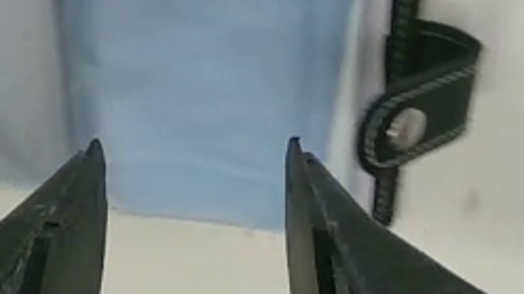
The distance from the camera to the short black strap at pixel (x=421, y=113) is 19 cm.
The real-world length of the short black strap at pixel (x=421, y=113) comes to approximately 4 cm.
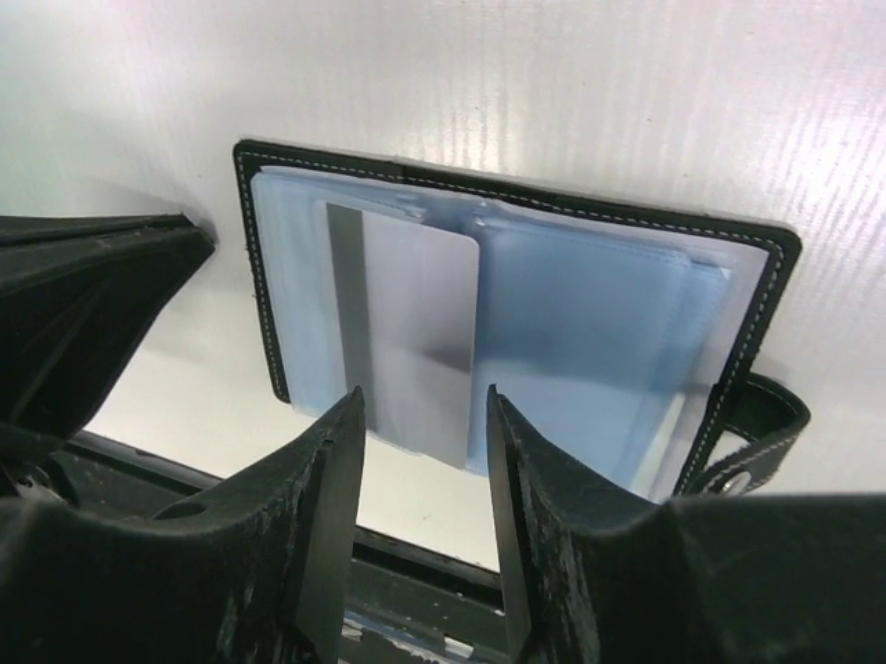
The distance from the camera to the card holder at pixel (x=425, y=287) is 16 cm.
The real-world length of the card holder at pixel (x=425, y=287) comes to approximately 16 cm.
